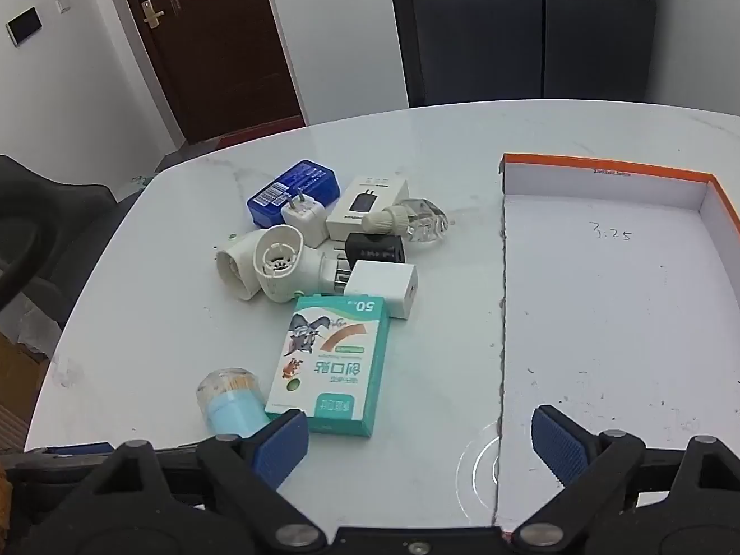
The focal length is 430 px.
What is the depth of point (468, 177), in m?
0.430
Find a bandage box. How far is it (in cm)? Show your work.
Position in the image: (333, 346)
Endpoints: (280, 354), (381, 369)
Apparent size = √((381 − 280)² + (369 − 354)²) = 102 px
Physical size ≈ 7.1 cm
Distance = focal length × physical size ÷ apparent size = 430 × 7.1 ÷ 102 = 29.9 cm
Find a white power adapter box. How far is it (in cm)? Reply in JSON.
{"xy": [368, 194], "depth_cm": 39.0}
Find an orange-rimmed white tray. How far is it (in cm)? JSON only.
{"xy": [645, 321], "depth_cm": 29.2}
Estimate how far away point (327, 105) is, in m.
1.180
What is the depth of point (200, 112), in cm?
192.0
